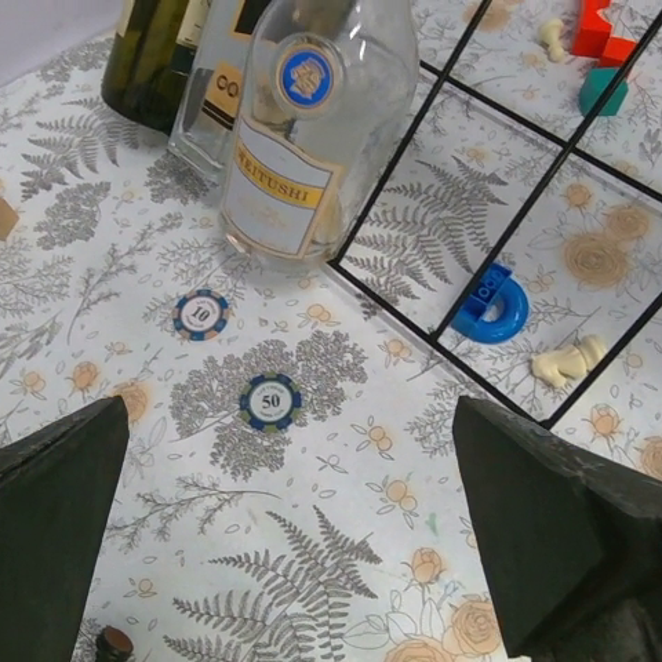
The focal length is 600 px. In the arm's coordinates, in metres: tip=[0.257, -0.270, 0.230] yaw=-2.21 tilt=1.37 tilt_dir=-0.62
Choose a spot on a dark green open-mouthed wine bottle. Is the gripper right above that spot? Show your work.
Dark green open-mouthed wine bottle: at (137, 104)
Going straight down, the gripper lands at: (325, 549)
Gap right in the picture: about -0.134 m
Gap up in the picture: about 0.311 m
Picture right, in the arm's axes = (cos(yaw), sin(yaw)) = (cos(-2.21), sin(-2.21)) = (-0.597, -0.803)
Picture up, in the arm's axes = (-sin(yaw), cos(yaw)) = (0.803, -0.597)
Move = gap right * picture right + gap up * picture up = -0.134 * (-0.597, -0.803) + 0.311 * (0.803, -0.597) = (0.330, -0.078) m
Goal = tip + move = (0.257, -0.270) + (0.330, -0.078) = (0.587, -0.348) m
Length of the move = sqrt(0.330^2 + (-0.078)^2) = 0.339 m
Lined up (within 0.02 m)? 0.339 >= 0.02, so no
